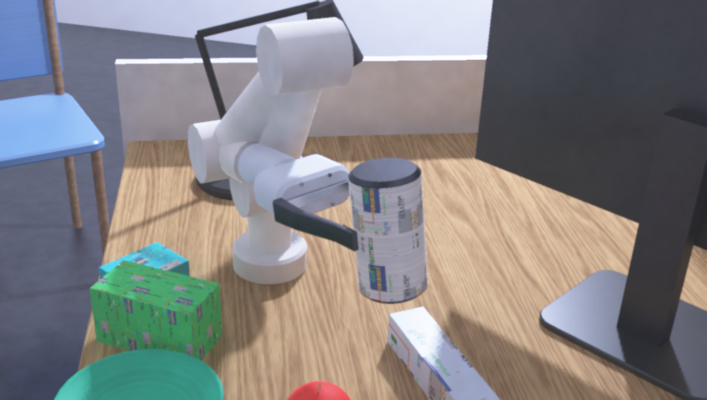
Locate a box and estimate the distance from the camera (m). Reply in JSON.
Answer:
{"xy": [156, 310], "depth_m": 0.911}

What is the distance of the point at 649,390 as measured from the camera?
925 millimetres

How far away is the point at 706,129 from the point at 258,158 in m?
0.47

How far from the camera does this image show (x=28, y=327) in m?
2.31

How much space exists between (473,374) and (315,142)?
688mm

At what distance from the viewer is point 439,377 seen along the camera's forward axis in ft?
2.86

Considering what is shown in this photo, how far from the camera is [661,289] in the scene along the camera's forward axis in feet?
3.12

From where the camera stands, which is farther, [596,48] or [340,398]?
[596,48]

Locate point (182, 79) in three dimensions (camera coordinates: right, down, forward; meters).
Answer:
(-0.285, -0.200, 1.420)

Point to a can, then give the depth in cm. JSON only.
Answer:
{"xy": [388, 229], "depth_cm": 75.3}

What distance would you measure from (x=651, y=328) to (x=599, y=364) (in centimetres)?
7.6

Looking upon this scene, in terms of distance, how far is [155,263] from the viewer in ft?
3.49

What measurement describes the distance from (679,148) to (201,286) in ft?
1.74

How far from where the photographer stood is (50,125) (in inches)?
93.20

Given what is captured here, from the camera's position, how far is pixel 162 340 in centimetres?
92.7

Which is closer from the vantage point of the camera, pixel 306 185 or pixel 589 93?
pixel 306 185

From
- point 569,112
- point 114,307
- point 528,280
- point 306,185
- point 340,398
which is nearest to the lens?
point 340,398

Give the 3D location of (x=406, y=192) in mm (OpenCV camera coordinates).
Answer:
(46, -6, 744)

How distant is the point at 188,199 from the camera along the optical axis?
4.190 ft
